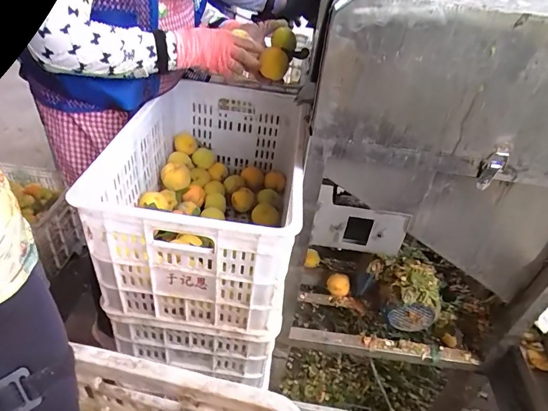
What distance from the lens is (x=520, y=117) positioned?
0.658m

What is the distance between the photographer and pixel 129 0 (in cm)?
66.8

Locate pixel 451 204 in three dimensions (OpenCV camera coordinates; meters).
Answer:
(0.371, -0.001, 0.793)

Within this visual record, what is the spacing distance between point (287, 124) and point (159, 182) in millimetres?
357

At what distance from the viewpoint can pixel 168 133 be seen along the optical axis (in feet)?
3.207

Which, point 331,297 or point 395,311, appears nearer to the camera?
point 395,311

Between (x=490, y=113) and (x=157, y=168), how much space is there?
0.712 meters

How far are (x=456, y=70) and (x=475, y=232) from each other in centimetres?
37.5

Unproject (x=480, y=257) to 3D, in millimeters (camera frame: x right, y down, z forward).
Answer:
(471, 118, 865)

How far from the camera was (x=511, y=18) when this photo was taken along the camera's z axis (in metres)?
0.568

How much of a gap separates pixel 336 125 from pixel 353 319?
1.238m

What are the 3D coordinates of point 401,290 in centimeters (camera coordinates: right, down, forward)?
(34.7, 23.1, 103.6)

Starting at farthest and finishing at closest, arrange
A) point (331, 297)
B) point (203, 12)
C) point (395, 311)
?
point (331, 297) > point (395, 311) > point (203, 12)

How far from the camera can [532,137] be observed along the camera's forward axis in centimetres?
68.2

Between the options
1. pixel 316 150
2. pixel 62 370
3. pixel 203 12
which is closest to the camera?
pixel 62 370

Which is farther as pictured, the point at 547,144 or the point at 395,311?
the point at 395,311

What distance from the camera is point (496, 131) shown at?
63.2 cm

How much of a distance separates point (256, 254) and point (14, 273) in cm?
36.8

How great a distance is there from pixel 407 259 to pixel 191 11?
83.1 centimetres

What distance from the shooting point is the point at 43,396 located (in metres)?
0.322

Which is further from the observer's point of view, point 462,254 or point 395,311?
point 395,311

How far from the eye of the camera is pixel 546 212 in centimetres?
75.6

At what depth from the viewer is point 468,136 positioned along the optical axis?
2.128 feet
